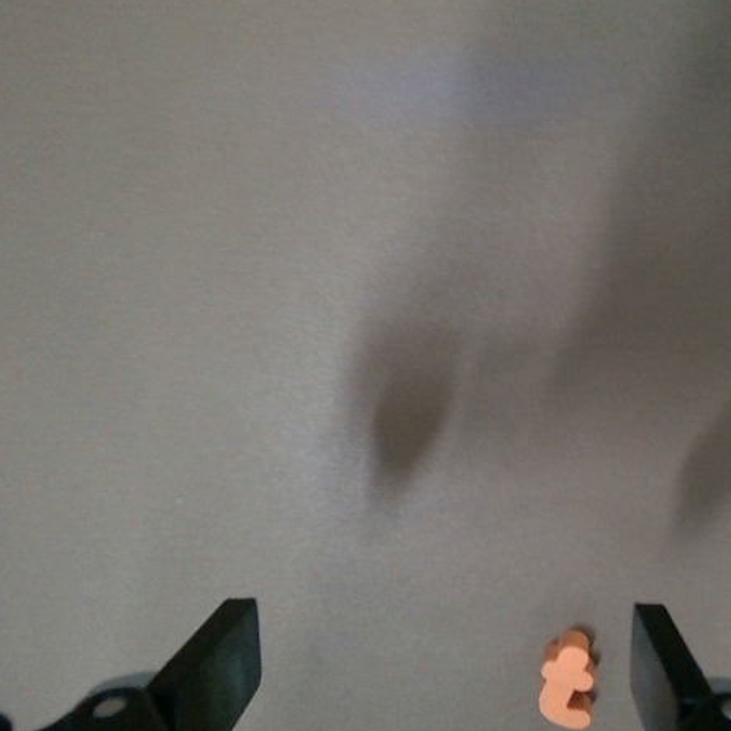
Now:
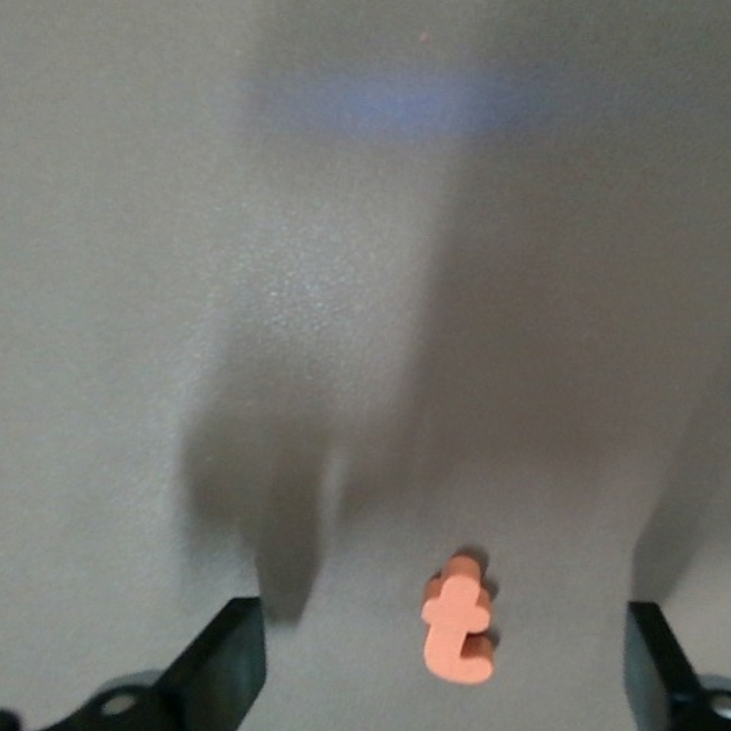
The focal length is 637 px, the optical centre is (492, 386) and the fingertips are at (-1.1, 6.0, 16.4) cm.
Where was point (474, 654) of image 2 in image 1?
[577, 707]
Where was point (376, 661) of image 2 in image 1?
[498, 699]
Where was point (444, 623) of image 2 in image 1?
[558, 681]
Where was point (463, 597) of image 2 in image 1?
[574, 663]
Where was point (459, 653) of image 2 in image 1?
[566, 704]
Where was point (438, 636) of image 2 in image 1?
[551, 690]
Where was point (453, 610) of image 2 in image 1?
[565, 672]
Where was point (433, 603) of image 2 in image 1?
[551, 664]
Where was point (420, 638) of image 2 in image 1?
[537, 689]
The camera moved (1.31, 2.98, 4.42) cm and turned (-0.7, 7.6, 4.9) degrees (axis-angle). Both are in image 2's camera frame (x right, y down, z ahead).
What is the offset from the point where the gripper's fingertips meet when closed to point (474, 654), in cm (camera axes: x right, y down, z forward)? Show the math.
In image 1: (577, 707)
Lens distortion: small
Corrected for the turn = (577, 707) rotated by (0.7, -7.6, -4.9) degrees = (518, 689)
Parallax in x = 518 − 474 = 44 px
Pixels from centre = 518 − 492 = 26 px
Depth = (focal length × move right − pixels from centre × move ahead) / parallax = (637 × 1.31 − 26 × 4.42) / 44 = (834.47 − 114.92) / 44 = 719.55 / 44 = 16.4 cm
Right of the camera = (x − centre x) × depth / focal length = (474 − 492) × 16.4 / 637 = -0.5 cm
Down from the camera = (y − centre y) × depth / focal length = (654 − 386) × 16.4 / 637 = 6.9 cm
Offset = (right, down, depth) − fingertips = (-0.5, 6.9, 16.4) − (-1.1, 6.0, 16.4) = (0.6, 0.9, 0.0) cm
Would closing now pinch that exact spot? yes
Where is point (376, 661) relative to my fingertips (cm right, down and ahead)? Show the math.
In image 1: (498, 699)
Lens distortion: small
Corrected for the turn = (498, 699) rotated by (0.7, -7.6, -4.9) degrees = (440, 693)
Parallax in x = 440 − 376 = 64 px
Pixels from centre = 440 − 492 = -52 px
Depth = (focal length × move right − pixels from centre × move ahead) / parallax = (637 × 1.31 − (-52) × 4.42) / 64 = (834.47 − (-229.84)) / 64 = 1064.31 / 64 = 16.6 cm
Right of the camera = (x − centre x) × depth / focal length = (376 − 492) × 16.6 / 637 = -3.0 cm
Down from the camera = (y − centre y) × depth / focal length = (661 − 386) × 16.6 / 637 = 7.2 cm
Offset = (right, down, depth) − fingertips = (-3.0, 7.2, 16.6) − (-1.1, 6.0, 16.4) = (-1.9, 1.2, 0.2) cm
Would closing now pinch that exact spot? maybe
